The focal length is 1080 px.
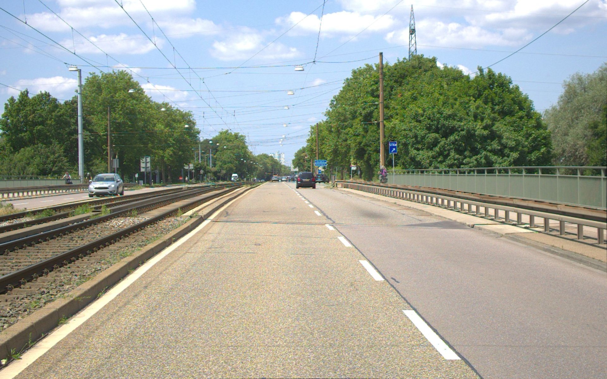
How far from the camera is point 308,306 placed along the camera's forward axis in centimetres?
1205

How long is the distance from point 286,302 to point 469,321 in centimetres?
236

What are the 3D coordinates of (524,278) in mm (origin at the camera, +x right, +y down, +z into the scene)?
(3174, 1316, 15382)

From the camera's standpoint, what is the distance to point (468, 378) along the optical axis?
7931 millimetres

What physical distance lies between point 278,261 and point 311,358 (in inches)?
352

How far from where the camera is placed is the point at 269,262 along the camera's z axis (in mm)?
17255

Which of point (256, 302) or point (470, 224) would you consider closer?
point (256, 302)

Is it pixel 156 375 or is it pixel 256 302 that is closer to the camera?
pixel 156 375

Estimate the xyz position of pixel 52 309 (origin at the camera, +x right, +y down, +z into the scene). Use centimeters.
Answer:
(-245, 122, 1066)

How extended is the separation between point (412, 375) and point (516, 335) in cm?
246

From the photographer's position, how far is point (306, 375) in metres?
8.00

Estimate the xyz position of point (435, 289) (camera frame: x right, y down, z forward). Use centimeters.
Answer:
(173, 133, 1397)

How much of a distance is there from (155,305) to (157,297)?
0.68 m

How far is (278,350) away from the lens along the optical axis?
915 cm

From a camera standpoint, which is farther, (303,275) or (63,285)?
(303,275)

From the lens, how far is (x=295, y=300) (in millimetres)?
12621

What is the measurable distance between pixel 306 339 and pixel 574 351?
92.6 inches

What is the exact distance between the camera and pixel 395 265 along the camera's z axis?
16882 mm

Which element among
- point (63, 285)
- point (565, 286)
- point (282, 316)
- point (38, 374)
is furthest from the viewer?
point (565, 286)

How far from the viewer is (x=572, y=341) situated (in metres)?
9.85

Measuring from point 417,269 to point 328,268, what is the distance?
53.2 inches

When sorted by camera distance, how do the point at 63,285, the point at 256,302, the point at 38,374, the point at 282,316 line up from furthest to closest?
the point at 63,285
the point at 256,302
the point at 282,316
the point at 38,374

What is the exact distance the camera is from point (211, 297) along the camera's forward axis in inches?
504
